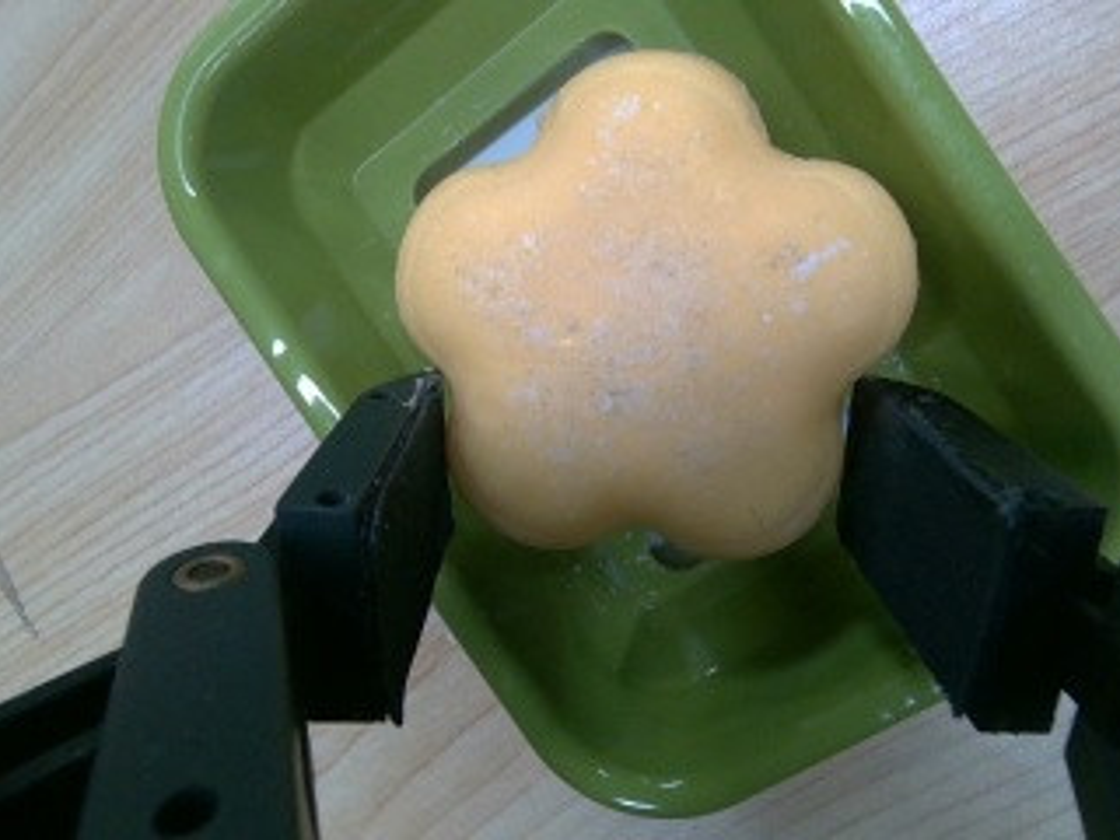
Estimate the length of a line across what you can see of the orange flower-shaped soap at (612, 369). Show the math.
Real size ≈ 4.8 cm
Endpoints: (498, 523), (778, 147)
Size in pixels = √((778 - 498)² + (523 - 147)²) = 469 px
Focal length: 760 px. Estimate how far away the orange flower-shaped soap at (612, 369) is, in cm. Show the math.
Distance from the camera = focal length × real size / size in pixels = 760 × 4.8 / 469 = 7.8 cm
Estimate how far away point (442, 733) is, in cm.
15.1
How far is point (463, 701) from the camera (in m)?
0.149
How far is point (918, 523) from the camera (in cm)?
7.9
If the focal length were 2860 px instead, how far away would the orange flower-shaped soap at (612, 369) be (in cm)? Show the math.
Distance from the camera = focal length × real size / size in pixels = 2860 × 4.8 / 469 = 29.3 cm
